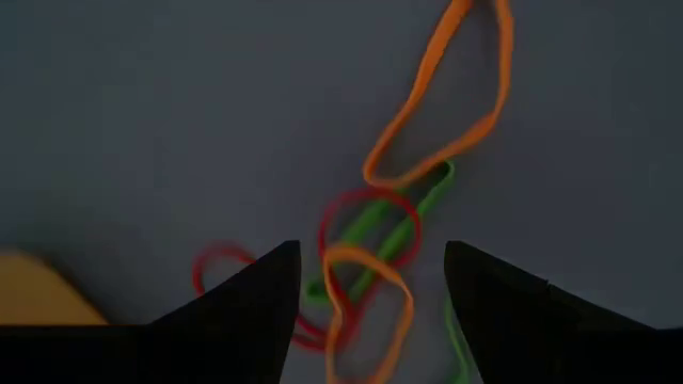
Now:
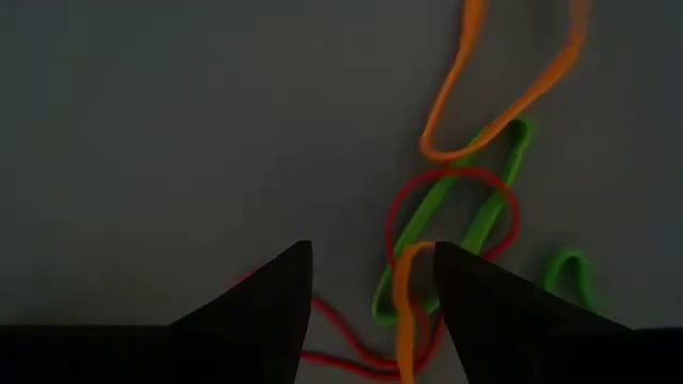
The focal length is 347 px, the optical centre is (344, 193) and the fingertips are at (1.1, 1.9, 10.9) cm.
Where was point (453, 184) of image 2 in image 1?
[382, 208]
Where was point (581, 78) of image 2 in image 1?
[500, 139]
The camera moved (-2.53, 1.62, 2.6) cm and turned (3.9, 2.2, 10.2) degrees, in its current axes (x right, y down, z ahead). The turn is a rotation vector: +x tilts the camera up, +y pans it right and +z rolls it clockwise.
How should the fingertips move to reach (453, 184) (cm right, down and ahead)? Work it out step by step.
Match in image 1: (382, 208)
Lens distortion: small
Corrected for the turn = (382, 208) rotated by (-3.9, -2.2, -10.2) degrees = (373, 226)
Parallax in x = 373 − 453 = -80 px
Pixels from centre = 373 − 344 = 29 px
Depth = (focal length × move right − pixels from centre × move ahead) ÷ parallax = (347 × (-2.53) − 29 × 2.6) ÷ (-80) = (-877.91 − 75.4) ÷ (-80) = -953.31 ÷ (-80) = 11.9 cm
Right of the camera = (x − centre x) × depth ÷ focal length = (453 − 344) × 11.9 ÷ 347 = 3.7 cm
Down from the camera = (y − centre y) × depth ÷ focal length = (184 − 193) × 11.9 ÷ 347 = -0.3 cm
From the fingertips = (right, down, depth) − fingertips = (3.7, -0.3, 11.9) − (1.1, 1.9, 10.9) = (2.6, -2.2, 1.0) cm
Between the fingers? no
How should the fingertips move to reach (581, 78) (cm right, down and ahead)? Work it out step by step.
Match in image 1: (500, 139)
Lens distortion: small
Corrected for the turn = (500, 139) rotated by (-3.9, -2.2, -10.2) degrees = (473, 139)
Parallax in x = 473 − 581 = -108 px
Pixels from centre = 473 − 344 = 129 px
Depth = (focal length × move right − pixels from centre × move ahead) ÷ parallax = (347 × (-2.53) − 129 × 2.6) ÷ (-108) = (-877.91 − 335.4) ÷ (-108) = -1213.31 ÷ (-108) = 11.2 cm
Right of the camera = (x − centre x) × depth ÷ focal length = (581 − 344) × 11.2 ÷ 347 = 7.6 cm
Down from the camera = (y − centre y) × depth ÷ focal length = (78 − 193) × 11.2 ÷ 347 = -3.7 cm
From the fingertips = (right, down, depth) − fingertips = (7.6, -3.7, 11.2) − (1.1, 1.9, 10.9) = (6.5, -5.6, 0.3) cm
Between the fingers? no
